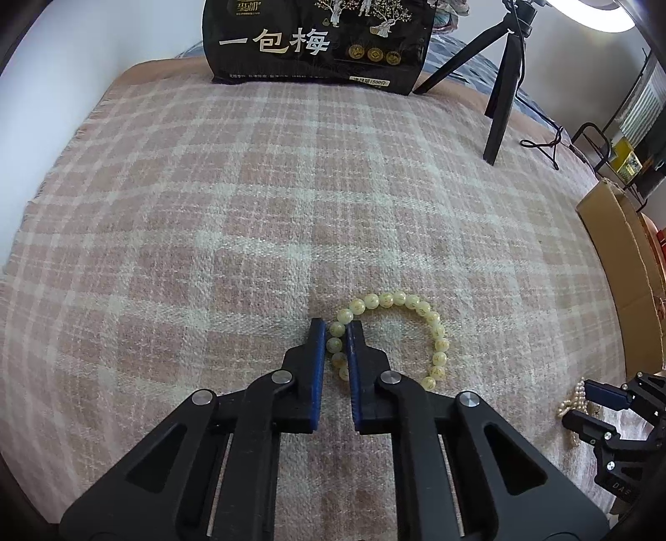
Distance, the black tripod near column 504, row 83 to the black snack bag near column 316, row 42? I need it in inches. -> 7.6
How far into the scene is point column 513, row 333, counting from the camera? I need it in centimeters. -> 12.9
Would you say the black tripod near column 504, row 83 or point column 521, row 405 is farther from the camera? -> black tripod near column 504, row 83
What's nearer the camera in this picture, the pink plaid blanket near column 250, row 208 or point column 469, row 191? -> pink plaid blanket near column 250, row 208
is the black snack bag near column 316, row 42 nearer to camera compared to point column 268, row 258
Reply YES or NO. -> NO
